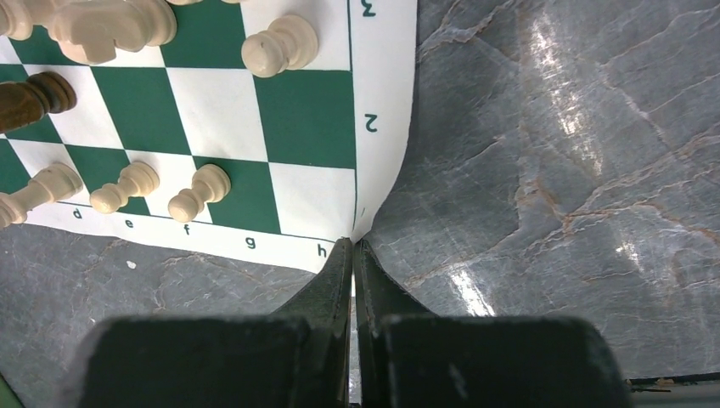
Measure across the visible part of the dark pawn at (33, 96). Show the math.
Actual span ~ 1.7 cm
Edges: (28, 77), (39, 119)
Span in pixels = sqrt((39 - 28)**2 + (119 - 77)**2) = 43 px
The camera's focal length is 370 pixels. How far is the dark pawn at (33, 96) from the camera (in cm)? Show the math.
Distance from the camera = focal length * actual span / span in pixels = 370 * 1.7 / 43 = 14.6 cm
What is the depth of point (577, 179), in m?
0.122
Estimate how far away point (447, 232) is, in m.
0.147
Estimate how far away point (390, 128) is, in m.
0.130
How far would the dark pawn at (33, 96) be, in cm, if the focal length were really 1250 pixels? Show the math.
Distance from the camera = focal length * actual span / span in pixels = 1250 * 1.7 / 43 = 49.4 cm
